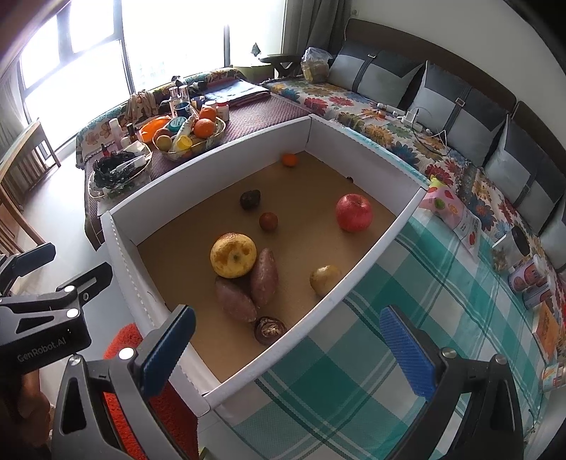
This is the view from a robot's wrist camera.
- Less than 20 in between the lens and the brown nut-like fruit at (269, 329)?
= Yes
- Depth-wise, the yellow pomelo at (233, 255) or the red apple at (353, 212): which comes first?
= yellow pomelo
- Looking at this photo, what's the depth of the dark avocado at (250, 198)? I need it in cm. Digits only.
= 37.4
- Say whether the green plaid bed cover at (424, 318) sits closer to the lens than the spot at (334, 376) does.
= No
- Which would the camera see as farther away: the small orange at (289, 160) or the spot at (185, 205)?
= small orange at (289, 160)
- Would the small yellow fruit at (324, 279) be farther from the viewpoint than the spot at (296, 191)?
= No
